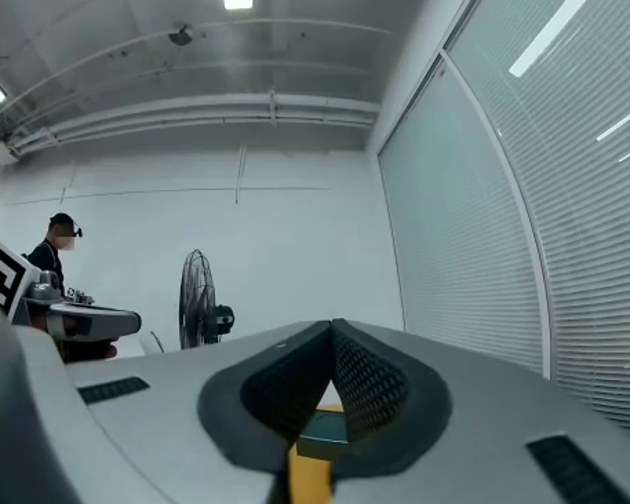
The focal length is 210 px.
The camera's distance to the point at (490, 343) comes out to 0.74 m.
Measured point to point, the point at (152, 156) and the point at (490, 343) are 3.42 m apart.
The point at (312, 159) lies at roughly 2.09 m from the camera.
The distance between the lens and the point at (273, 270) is 1.80 m.
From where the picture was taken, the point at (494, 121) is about 0.59 m away.
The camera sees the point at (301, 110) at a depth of 1.71 m.
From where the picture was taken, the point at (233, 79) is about 1.96 m away.
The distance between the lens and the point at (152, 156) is 2.02 m.
